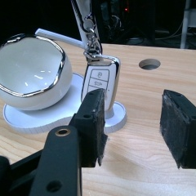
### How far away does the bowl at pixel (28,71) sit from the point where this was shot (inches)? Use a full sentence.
From where the picture was taken, the bowl at pixel (28,71) is about 13.4 inches away.

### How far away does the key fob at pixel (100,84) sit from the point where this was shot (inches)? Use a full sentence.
From where the picture was taken, the key fob at pixel (100,84) is about 7.8 inches away.

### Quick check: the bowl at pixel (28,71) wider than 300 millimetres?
no

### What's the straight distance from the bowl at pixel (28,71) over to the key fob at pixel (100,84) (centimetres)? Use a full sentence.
distance from the bowl at pixel (28,71) to the key fob at pixel (100,84) is roughly 21.1 centimetres

